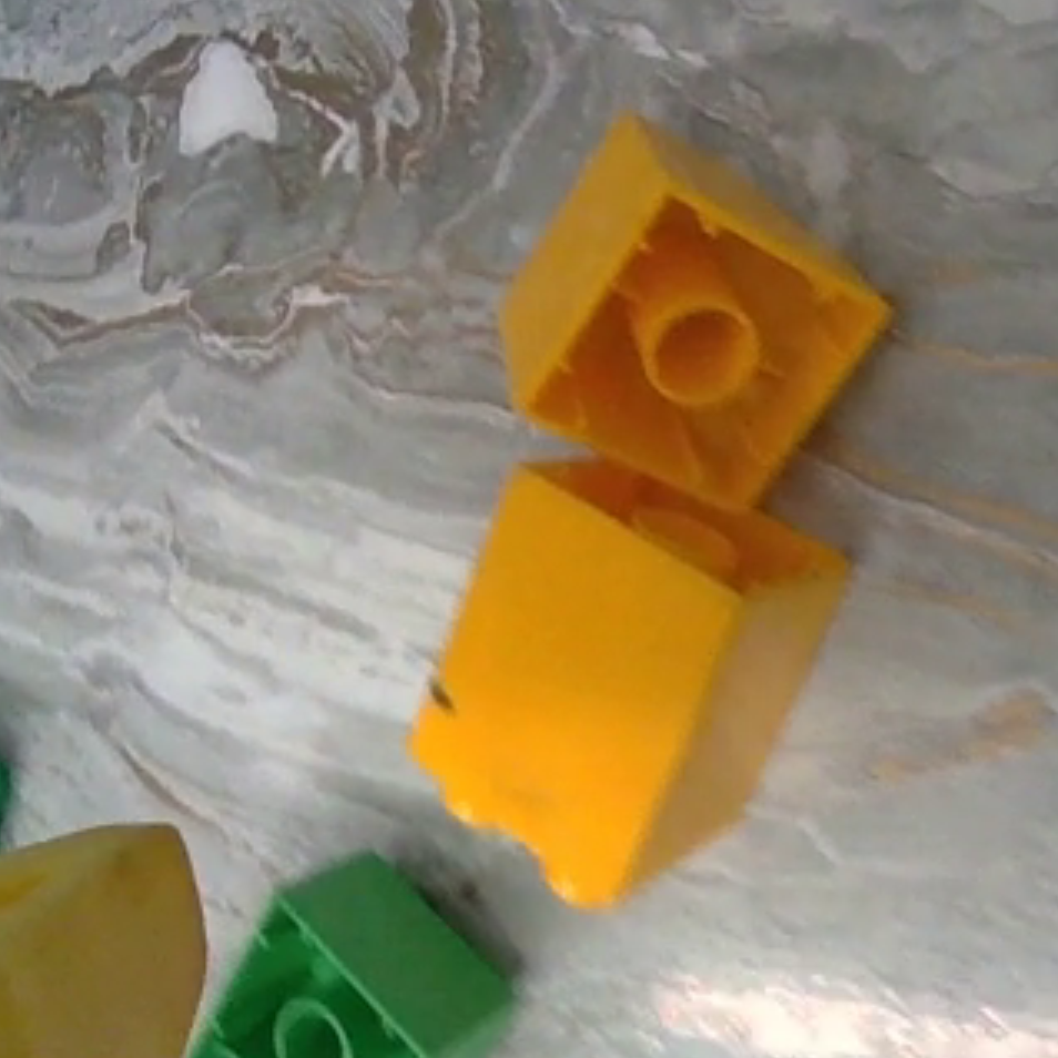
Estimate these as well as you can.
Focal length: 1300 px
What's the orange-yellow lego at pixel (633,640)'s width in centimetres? 4.0cm.
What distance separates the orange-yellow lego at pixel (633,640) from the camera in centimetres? 13.6cm.
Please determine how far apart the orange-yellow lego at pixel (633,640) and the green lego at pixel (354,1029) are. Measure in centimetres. 7.6cm.
